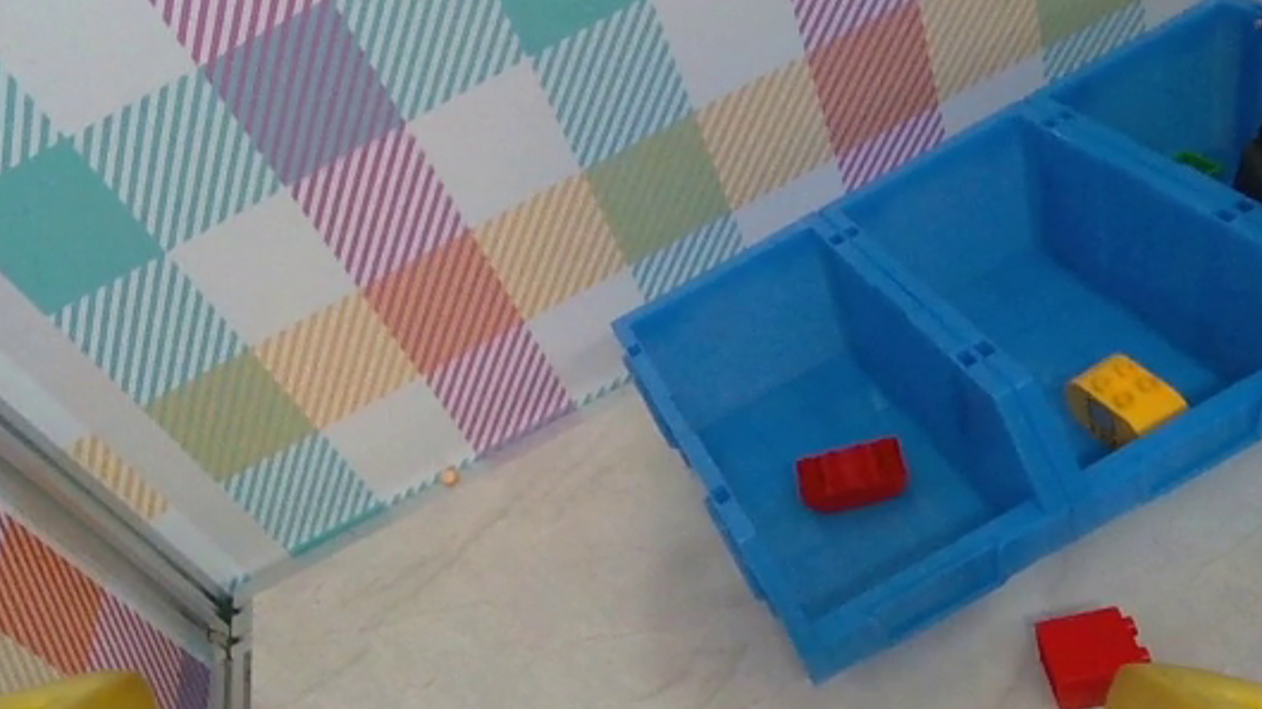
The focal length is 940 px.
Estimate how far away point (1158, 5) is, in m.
0.707
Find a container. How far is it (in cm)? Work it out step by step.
Position in the image: (922, 605)
Opposite edges: (710, 507), (1261, 207)
Size in the image = sqrt((1261 - 710)^2 + (507 - 207)^2) = 627 px
Real size ≈ 31.5 cm
Distance = focal length * real size / size in the image = 940 * 31.5 / 627 = 47.2 cm
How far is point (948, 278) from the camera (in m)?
0.650
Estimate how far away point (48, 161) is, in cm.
54.4
